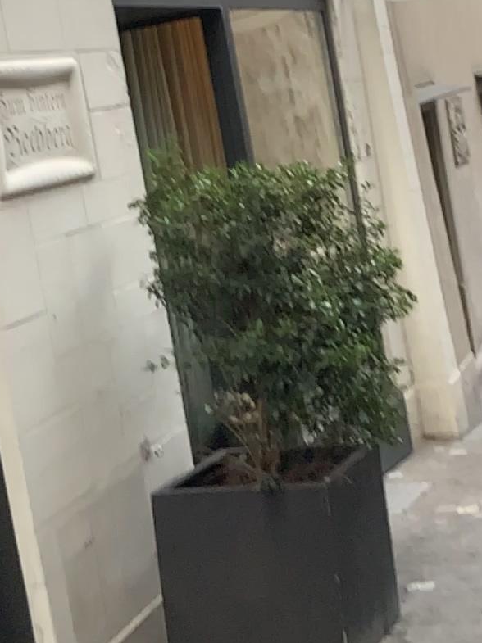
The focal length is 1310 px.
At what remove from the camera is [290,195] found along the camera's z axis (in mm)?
4061

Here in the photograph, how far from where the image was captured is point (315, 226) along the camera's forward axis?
4.11 meters

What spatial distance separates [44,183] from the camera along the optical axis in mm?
4153

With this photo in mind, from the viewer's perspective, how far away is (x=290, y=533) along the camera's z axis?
414 cm

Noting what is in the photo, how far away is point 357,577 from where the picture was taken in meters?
4.26

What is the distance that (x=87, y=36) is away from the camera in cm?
447

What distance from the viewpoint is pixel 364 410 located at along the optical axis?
13.4 ft

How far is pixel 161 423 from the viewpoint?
476 cm
